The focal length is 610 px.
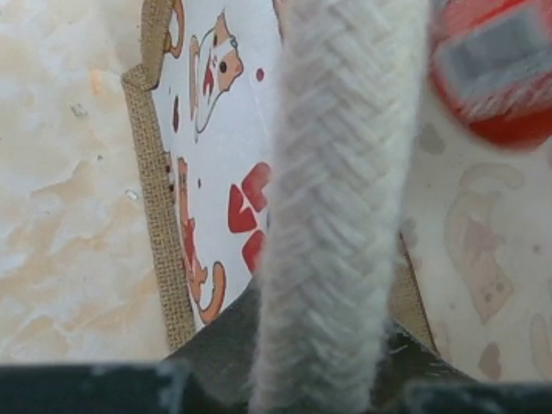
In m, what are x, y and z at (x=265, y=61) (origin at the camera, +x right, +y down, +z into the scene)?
(-0.003, -0.039, 0.160)

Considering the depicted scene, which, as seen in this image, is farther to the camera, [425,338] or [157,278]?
[425,338]

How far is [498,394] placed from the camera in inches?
1.31

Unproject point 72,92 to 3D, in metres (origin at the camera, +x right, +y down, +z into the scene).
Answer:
(-0.095, -0.054, 0.287)

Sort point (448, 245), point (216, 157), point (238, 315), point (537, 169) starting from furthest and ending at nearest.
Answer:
point (448, 245)
point (537, 169)
point (216, 157)
point (238, 315)

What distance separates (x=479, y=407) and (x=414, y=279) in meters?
0.284

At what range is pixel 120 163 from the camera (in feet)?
0.928

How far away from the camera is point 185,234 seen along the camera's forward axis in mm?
245

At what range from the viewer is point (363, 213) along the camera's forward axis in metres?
0.059

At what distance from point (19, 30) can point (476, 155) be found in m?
0.223

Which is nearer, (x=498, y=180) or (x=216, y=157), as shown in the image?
(x=216, y=157)

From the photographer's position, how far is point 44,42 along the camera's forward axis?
291 millimetres

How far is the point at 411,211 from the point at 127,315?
0.147 meters

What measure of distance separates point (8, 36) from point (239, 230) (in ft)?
0.586

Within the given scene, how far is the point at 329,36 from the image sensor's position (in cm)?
5.6

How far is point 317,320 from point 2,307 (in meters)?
0.218

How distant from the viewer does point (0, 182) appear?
0.860 ft

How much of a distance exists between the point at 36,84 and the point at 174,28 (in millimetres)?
90

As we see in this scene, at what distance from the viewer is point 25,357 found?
243mm

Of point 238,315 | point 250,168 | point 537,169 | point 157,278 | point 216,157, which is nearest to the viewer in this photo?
point 238,315

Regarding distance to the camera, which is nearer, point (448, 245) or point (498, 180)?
point (498, 180)

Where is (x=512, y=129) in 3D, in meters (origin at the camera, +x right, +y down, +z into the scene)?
(0.054, -0.018, 0.135)

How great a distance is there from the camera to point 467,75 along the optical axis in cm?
13.8
